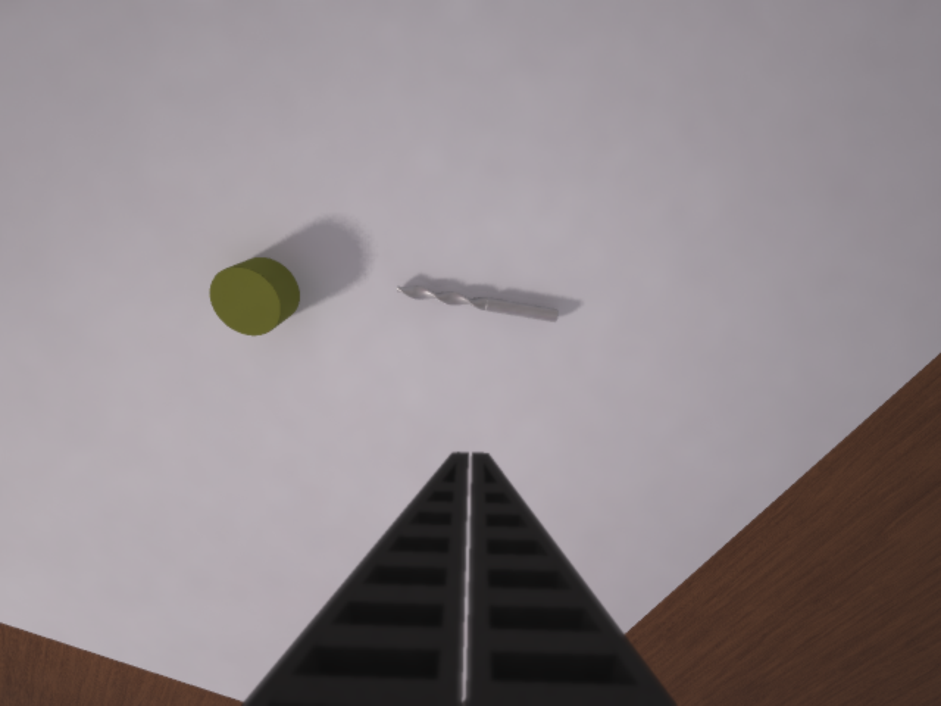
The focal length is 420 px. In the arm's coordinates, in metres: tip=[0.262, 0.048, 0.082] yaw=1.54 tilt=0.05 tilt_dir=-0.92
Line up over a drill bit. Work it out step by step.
Drill bit: at (484, 303)
Spot straight below the gripper: (482, 314)
Error right in the picture ≈ 0.001 m
Error up in the picture ≈ 0.008 m
Picture right, in the arm's axes = (cos(yaw), sin(yaw)) = (cos(1.54), sin(1.54)) = (0.031, 1.000)
Picture up, in the arm's axes = (-sin(yaw), cos(yaw)) = (-1.000, 0.031)
Move = error right × picture right + error up × picture up = 0.001 × (0.031, 1.000) + 0.008 × (-1.000, 0.031) = (-0.008, 0.001) m
Goal = tip + move = (0.262, 0.048) + (-0.008, 0.001) = (0.254, 0.049) m
Length of the move = √((-0.008)² + 0.001²) = 0.008 m
Already lined up (within 0.02 m)? 0.008 < 0.02, so yes
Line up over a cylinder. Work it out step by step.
Cylinder: at (255, 296)
Spot straight below the gripper: (482, 314)
Error right in the picture ≈ -0.111 m
Error up in the picture ≈ 0.013 m
Picture right, in the arm's axes = (cos(yaw), sin(yaw)) = (cos(1.54), sin(1.54)) = (0.031, 1.000)
Picture up, in the arm's axes = (-sin(yaw), cos(yaw)) = (-1.000, 0.031)
Move = error right × picture right + error up × picture up = -0.111 × (0.031, 1.000) + 0.013 × (-1.000, 0.031) = (-0.016, -0.111) m
Goal = tip + move = (0.262, 0.048) + (-0.016, -0.111) = (0.246, -0.063) m
Length of the move = √((-0.016)² + (-0.111)²) = 0.112 m
Already lined up (within 0.02 m)? 0.112 ≥ 0.02, so no
